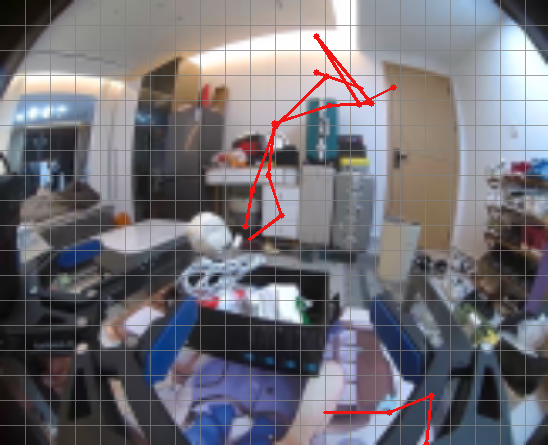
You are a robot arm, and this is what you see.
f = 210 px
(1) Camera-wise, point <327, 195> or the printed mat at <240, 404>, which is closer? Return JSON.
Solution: {"estimate": "printed mat at <240, 404>"}
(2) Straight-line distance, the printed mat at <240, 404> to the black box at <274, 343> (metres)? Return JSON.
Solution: {"estimate_m": 0.07}
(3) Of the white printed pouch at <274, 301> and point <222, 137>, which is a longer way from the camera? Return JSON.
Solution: {"estimate": "point <222, 137>"}
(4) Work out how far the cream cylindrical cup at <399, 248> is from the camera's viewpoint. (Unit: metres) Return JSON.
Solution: {"estimate_m": 0.36}
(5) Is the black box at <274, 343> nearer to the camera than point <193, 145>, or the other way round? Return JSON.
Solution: {"estimate": "black box at <274, 343>"}
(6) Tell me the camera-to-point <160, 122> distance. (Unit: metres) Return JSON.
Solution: {"estimate_m": 2.02}
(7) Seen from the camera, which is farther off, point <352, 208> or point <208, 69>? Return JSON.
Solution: {"estimate": "point <208, 69>"}
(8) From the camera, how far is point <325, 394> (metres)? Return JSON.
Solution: {"estimate_m": 0.16}
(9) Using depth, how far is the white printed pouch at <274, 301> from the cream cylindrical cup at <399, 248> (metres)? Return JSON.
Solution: {"estimate_m": 0.27}
